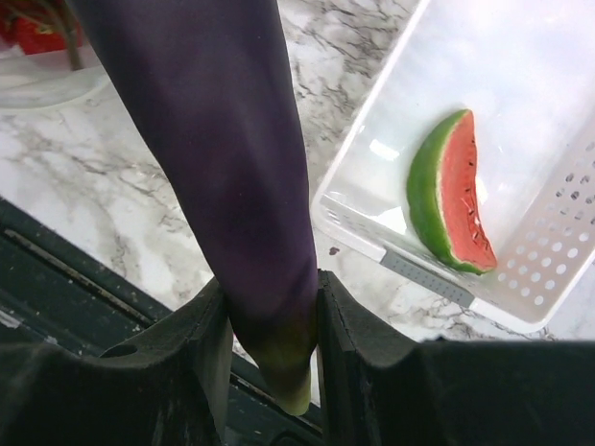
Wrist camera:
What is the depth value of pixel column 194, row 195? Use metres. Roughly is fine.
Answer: 0.10 metres
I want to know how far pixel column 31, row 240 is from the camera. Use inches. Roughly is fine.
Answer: 13 inches
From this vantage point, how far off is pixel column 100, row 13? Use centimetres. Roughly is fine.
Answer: 8 centimetres
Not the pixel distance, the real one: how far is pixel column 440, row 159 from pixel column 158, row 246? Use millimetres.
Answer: 252 millimetres
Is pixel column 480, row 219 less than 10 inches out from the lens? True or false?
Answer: false
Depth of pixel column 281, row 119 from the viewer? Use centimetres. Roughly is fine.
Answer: 10 centimetres
